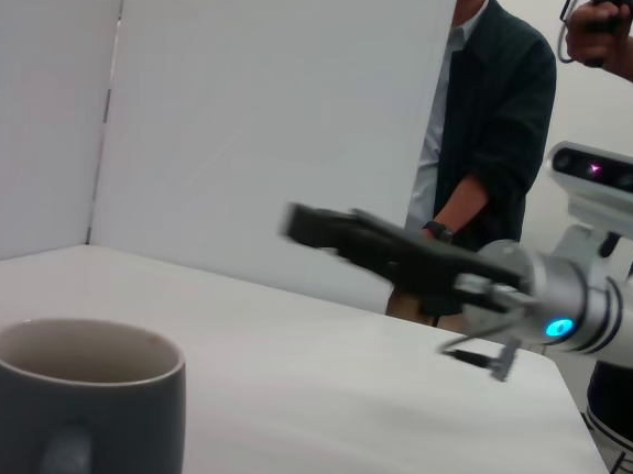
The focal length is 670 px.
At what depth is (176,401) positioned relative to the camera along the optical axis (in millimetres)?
279

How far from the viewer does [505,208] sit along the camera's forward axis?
4.757 feet

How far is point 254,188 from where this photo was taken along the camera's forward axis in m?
0.82

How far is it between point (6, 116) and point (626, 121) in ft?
5.62

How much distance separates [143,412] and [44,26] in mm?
574

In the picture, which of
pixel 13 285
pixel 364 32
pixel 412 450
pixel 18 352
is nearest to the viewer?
pixel 18 352

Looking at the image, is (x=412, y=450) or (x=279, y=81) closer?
(x=412, y=450)

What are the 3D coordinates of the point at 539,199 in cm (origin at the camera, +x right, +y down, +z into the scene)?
(65.4, -10.9, 197.8)

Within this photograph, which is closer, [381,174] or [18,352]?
[18,352]

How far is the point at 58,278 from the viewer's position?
2.275 ft

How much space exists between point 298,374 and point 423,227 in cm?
97.2

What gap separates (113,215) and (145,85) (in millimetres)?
171

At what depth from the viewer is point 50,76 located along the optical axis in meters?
0.73

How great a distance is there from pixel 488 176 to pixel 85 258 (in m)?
0.91

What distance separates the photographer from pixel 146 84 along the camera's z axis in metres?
0.85

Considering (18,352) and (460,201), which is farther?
(460,201)

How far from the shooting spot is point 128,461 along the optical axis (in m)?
0.26

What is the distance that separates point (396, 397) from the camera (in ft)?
1.75

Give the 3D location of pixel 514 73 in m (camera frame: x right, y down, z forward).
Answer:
(0.416, -0.345, 1.429)

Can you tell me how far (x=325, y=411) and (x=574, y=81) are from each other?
172.3 centimetres

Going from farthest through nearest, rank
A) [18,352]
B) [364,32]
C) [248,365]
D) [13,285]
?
[364,32]
[13,285]
[248,365]
[18,352]

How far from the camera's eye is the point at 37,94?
717mm

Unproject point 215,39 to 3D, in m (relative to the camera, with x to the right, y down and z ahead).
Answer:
(-0.123, -0.240, 0.821)
